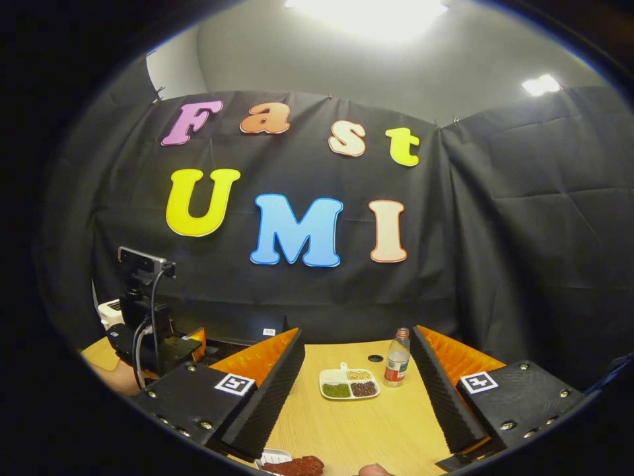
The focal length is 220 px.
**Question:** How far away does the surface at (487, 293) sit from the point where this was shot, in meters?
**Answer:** Approximately 0.60 meters.

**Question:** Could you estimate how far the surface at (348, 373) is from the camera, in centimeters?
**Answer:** The camera is 47 centimeters from the surface at (348, 373).

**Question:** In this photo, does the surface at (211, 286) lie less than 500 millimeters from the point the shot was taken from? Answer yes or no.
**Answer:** no

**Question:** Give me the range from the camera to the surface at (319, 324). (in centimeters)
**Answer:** Roughly 71 centimeters.

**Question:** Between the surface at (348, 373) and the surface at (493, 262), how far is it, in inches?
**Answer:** About 27 inches, straight-line.

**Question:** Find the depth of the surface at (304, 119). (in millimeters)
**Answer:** That's 787 millimeters.

